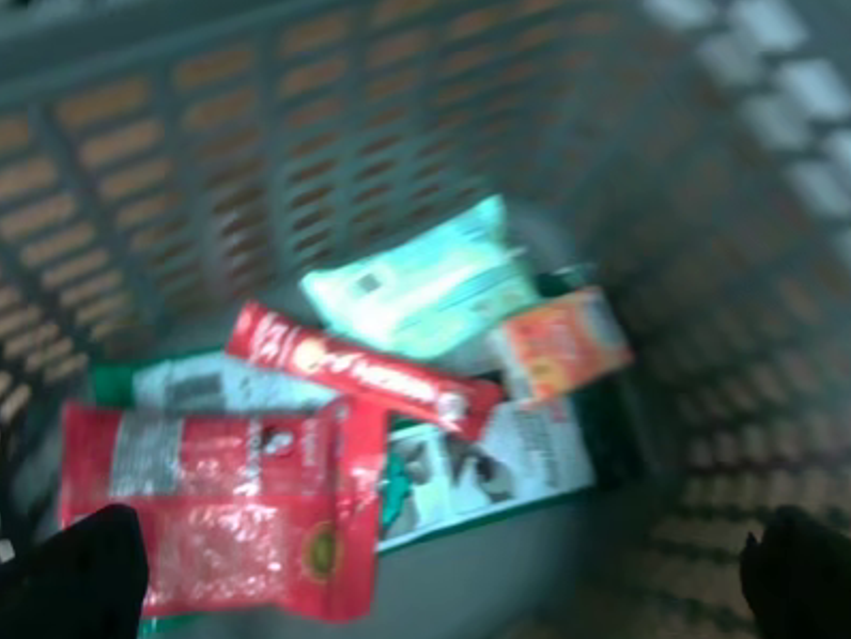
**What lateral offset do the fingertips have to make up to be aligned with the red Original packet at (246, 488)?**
Around 0.098 meters to the left.

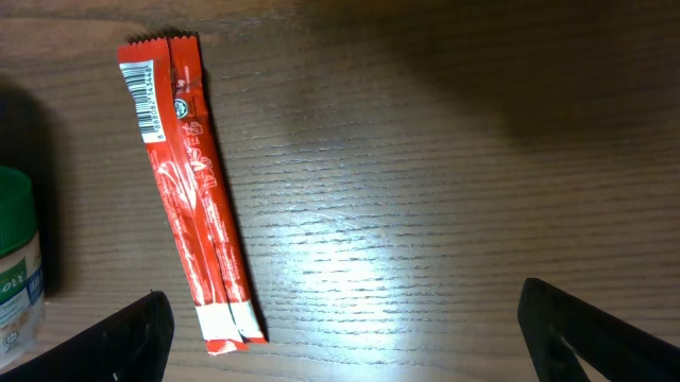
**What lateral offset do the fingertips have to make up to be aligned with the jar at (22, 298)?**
Around 0.146 meters to the left.

